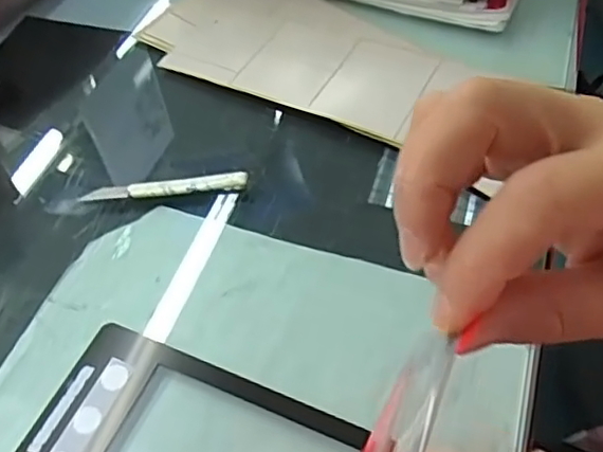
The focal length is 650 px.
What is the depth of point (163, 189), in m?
0.423
